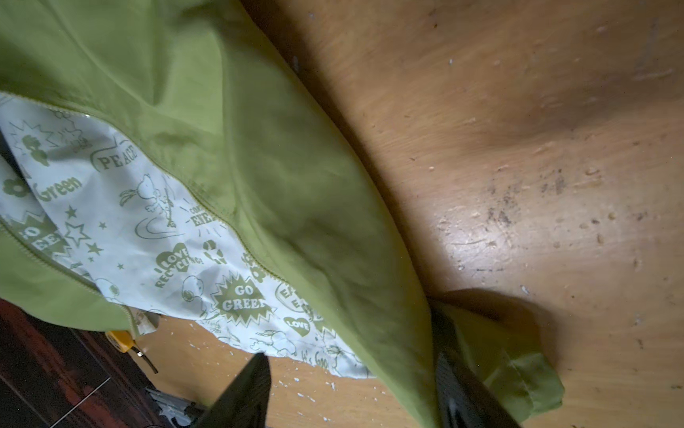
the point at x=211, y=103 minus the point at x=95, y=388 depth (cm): -50
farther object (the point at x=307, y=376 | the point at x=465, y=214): point at x=307, y=376
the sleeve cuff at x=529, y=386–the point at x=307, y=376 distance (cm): 24
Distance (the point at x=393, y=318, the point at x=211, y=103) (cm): 15
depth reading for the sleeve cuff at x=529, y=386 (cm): 14
